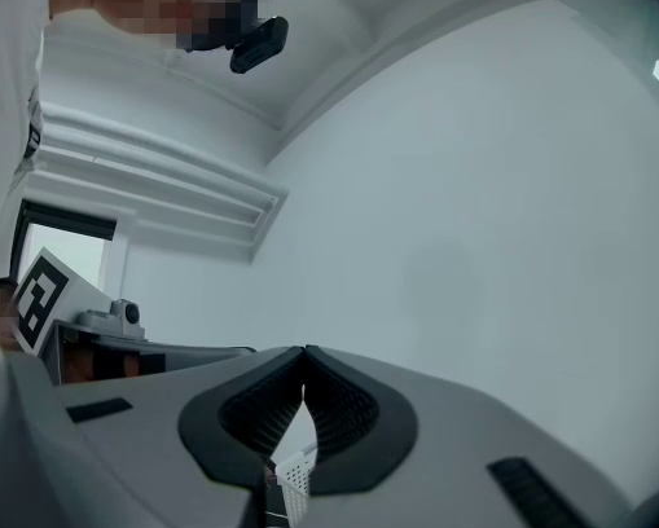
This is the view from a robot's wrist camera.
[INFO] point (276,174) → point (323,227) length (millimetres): 792
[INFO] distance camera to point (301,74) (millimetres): 1399
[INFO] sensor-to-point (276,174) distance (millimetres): 1454
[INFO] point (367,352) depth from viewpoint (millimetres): 757
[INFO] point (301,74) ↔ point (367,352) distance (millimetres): 2300
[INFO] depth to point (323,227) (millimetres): 1020
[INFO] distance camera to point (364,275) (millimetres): 822
